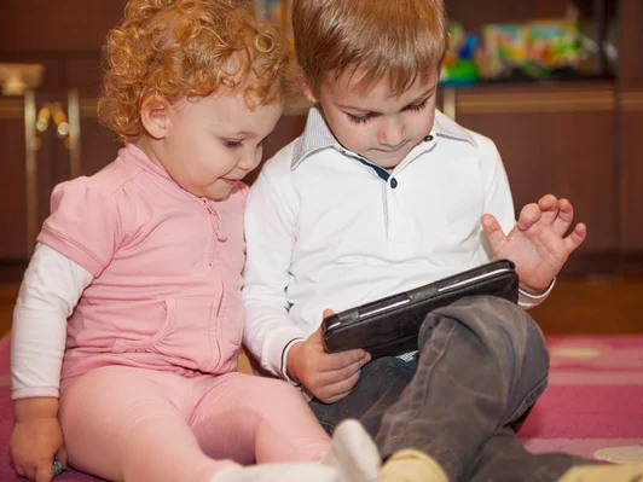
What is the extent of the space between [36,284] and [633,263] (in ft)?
8.00

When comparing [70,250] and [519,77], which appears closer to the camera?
[70,250]

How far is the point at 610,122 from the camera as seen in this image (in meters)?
2.98

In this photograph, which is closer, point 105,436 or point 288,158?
point 105,436

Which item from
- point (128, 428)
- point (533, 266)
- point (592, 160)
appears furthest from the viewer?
point (592, 160)

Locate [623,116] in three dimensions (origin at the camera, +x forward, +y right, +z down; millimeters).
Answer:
(2994, 942, -389)

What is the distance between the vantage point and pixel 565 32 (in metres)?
3.32

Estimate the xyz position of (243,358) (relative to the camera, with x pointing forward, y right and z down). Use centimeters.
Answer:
(133, -11, 16)

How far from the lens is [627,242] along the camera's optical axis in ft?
9.91

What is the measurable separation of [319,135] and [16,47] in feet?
7.87

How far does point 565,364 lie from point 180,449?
1.01m

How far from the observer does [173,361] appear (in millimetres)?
1074

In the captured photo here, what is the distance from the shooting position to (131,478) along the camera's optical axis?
917 millimetres

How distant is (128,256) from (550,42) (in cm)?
253

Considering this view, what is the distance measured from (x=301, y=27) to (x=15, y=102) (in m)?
2.17

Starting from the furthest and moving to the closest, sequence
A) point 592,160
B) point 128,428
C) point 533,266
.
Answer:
1. point 592,160
2. point 533,266
3. point 128,428

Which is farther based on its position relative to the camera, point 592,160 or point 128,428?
point 592,160

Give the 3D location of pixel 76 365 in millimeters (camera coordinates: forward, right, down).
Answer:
(1086, -279, 142)

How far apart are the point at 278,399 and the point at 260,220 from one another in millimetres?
279

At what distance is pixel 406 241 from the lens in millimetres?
1147

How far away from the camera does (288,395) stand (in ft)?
3.33

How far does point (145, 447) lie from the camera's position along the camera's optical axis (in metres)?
0.90

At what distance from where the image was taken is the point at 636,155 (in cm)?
300
